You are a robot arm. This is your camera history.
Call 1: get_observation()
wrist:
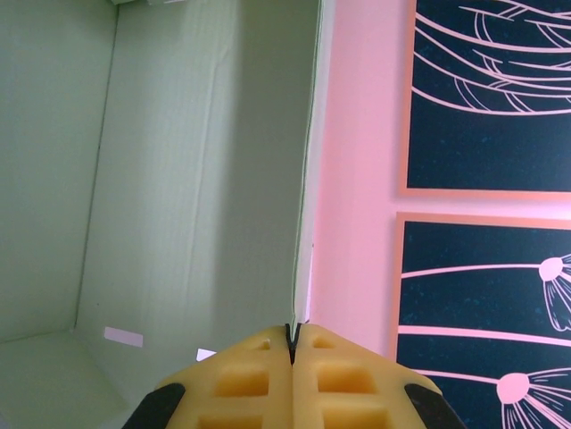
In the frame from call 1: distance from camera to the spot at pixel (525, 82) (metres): 0.416
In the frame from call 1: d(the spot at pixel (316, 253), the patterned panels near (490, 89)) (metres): 0.302
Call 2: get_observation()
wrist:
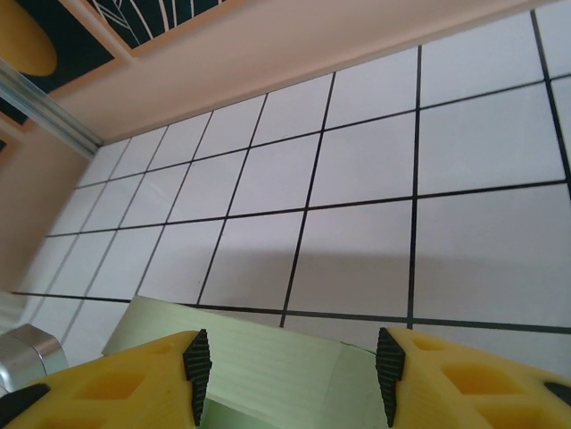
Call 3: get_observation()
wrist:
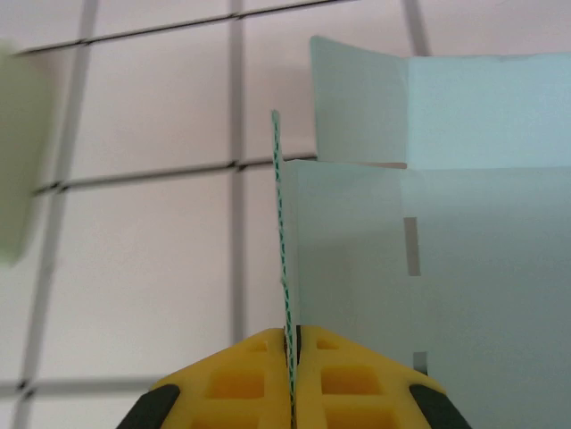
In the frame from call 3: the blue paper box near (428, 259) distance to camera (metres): 0.150
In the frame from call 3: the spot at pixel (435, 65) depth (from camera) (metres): 0.175
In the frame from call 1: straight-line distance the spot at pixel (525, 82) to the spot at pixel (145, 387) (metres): 0.495
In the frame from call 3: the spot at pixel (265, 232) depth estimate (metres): 0.166
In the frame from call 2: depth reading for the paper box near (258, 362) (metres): 0.156
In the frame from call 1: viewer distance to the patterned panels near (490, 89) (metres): 0.428
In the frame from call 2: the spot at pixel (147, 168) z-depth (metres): 0.542
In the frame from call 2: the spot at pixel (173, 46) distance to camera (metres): 0.497
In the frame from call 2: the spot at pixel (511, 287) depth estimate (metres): 0.217
